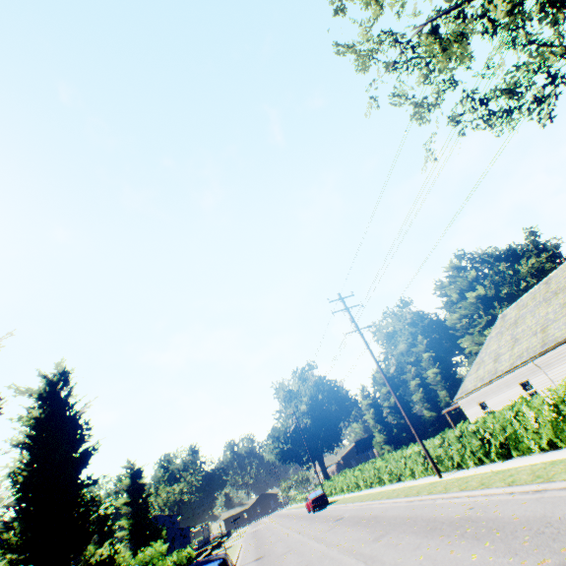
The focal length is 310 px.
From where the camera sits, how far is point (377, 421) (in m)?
49.2

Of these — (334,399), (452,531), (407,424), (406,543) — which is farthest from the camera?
(334,399)

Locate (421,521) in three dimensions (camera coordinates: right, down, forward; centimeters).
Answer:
(457, 781, 1017)

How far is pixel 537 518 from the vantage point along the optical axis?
20.8ft

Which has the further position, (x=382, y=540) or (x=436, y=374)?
(x=436, y=374)

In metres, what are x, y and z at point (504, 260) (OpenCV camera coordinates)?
(52.99, -5.29, 73.45)

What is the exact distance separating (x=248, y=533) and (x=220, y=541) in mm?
5240

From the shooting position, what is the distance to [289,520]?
36.7 metres

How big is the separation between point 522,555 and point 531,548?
0.78 feet

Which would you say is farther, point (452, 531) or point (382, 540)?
point (382, 540)

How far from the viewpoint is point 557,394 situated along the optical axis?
1005 centimetres

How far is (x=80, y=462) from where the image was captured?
42.7ft

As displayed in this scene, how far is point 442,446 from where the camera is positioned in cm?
1644

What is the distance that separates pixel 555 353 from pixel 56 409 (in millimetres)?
26492

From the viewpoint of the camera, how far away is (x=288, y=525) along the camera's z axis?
1222 inches

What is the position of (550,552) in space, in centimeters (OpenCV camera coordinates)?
(427, 430, 488)

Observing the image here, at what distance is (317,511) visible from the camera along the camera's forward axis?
3153 centimetres

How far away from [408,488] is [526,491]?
10977 millimetres

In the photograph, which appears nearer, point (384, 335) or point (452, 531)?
point (452, 531)

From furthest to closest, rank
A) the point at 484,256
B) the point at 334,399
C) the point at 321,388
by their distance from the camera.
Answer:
1. the point at 484,256
2. the point at 321,388
3. the point at 334,399

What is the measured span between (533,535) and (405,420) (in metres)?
48.5

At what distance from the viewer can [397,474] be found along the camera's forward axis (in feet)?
73.6

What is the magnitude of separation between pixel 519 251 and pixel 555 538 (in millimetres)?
83564
